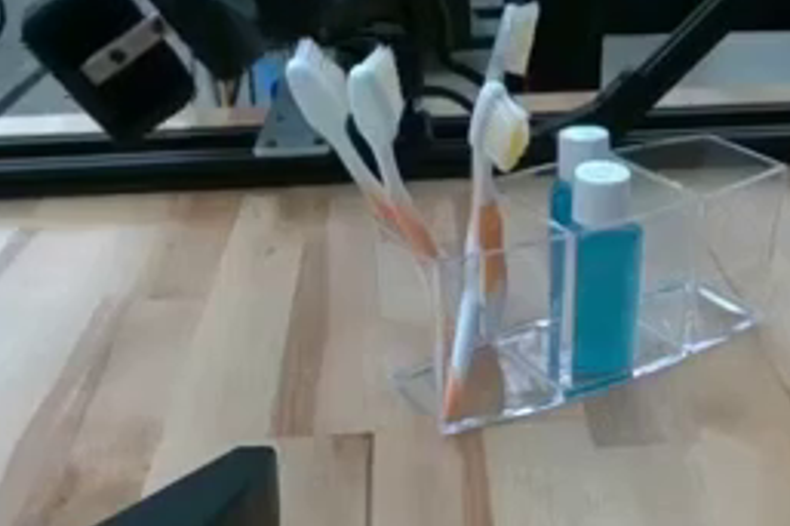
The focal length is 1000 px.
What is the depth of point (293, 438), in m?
0.403
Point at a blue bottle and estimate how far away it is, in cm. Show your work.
Position in the image: (600, 272)
Opposite edges: (604, 161), (604, 382)
Apparent size = 382 - 161 = 221 px
Physical size: about 9.5 cm
Distance = focal length * physical size / apparent size = 1000 * 9.5 / 221 = 43.0 cm
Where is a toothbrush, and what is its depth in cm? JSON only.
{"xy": [376, 75], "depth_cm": 31.1}
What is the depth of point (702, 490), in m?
0.369
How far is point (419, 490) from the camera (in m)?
0.372
